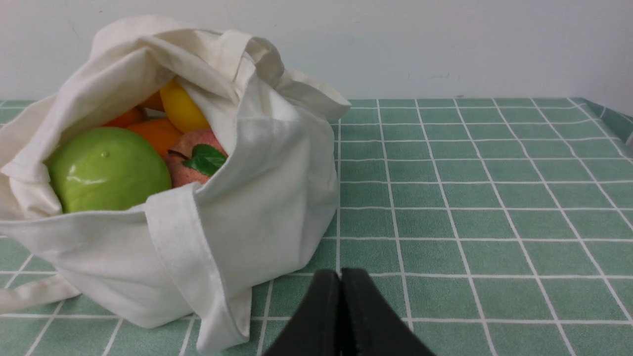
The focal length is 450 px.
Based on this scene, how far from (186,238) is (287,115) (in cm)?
11.0

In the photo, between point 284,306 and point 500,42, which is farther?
point 500,42

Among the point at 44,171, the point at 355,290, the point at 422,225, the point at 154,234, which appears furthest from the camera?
the point at 422,225

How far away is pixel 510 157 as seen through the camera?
46.9 centimetres

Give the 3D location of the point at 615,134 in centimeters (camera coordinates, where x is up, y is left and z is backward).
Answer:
(5.8, -32.1, -49.9)

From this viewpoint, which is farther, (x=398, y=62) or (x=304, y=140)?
(x=398, y=62)

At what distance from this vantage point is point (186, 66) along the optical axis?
324mm

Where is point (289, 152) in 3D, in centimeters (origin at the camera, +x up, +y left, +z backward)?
(2.1, 2.3, -27.9)

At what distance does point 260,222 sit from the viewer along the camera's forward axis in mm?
272

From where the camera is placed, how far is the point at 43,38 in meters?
0.54

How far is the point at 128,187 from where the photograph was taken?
0.29 metres

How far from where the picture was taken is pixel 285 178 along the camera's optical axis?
0.28 m

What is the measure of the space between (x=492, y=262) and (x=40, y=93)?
58.4 cm

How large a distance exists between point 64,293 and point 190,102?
169mm

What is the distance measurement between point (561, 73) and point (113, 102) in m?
0.50

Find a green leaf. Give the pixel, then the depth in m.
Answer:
(196, 158), 0.338 m

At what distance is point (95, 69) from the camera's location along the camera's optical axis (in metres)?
0.30

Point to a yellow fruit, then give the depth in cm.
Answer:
(182, 110), 37.0 cm

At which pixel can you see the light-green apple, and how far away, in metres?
(107, 169), 0.286 metres

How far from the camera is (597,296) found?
12.64 inches

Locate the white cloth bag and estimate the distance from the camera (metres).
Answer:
(267,198), 0.271 metres
